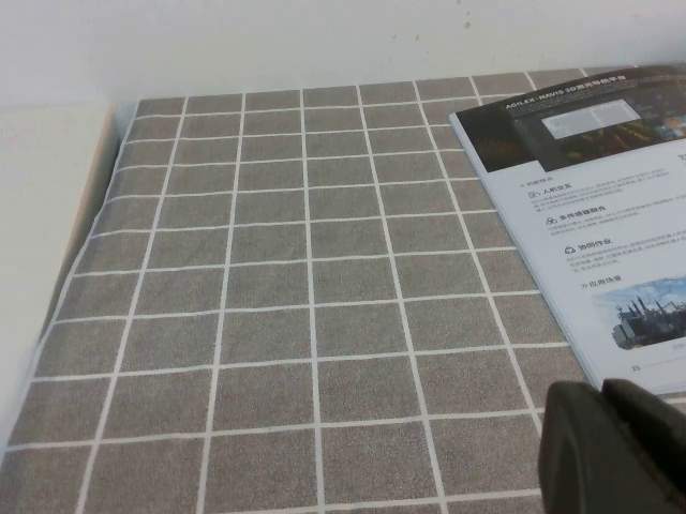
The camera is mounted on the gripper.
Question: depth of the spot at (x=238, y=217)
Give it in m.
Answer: 0.422 m

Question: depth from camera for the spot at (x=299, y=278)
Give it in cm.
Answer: 37.5 cm

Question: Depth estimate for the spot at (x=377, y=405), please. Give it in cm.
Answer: 30.5 cm

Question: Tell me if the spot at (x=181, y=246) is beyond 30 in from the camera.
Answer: No

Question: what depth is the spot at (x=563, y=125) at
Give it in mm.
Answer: 490 mm

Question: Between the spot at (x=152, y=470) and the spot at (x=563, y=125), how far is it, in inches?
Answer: 14.9 in

